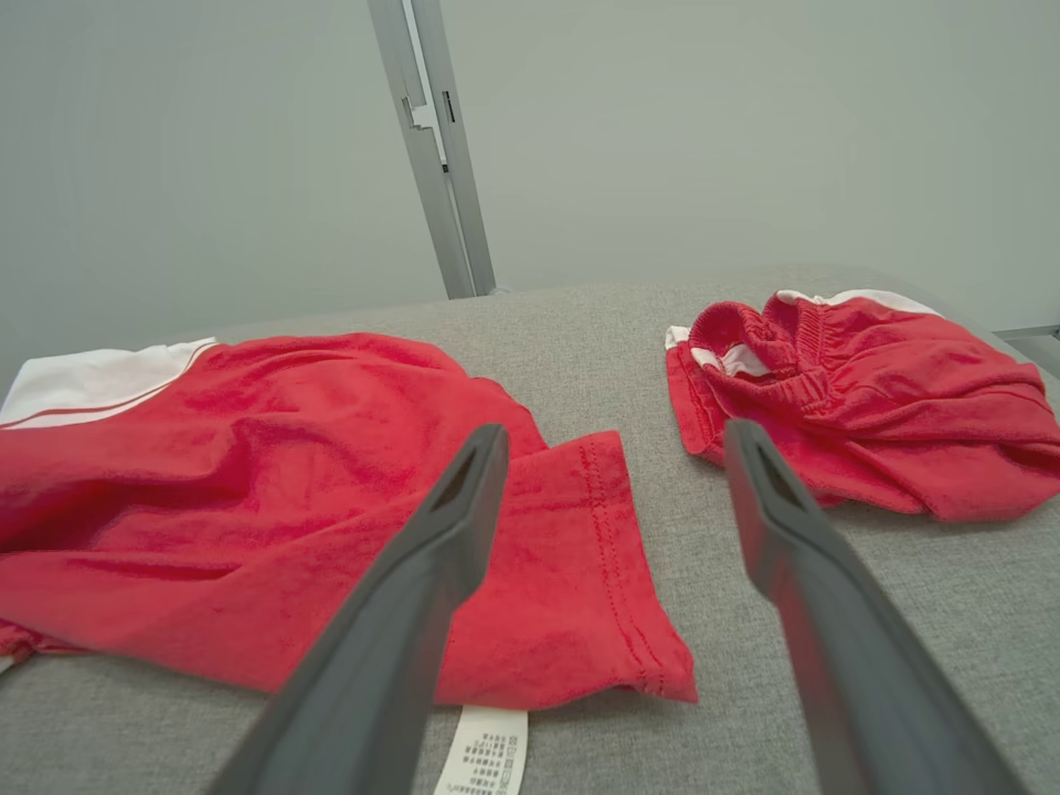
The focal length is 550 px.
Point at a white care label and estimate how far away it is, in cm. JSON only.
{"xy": [486, 760], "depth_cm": 17.3}
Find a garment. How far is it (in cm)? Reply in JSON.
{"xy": [908, 417], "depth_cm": 23.4}
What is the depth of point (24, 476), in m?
0.215
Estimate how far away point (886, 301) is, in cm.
33.9
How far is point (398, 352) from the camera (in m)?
0.318
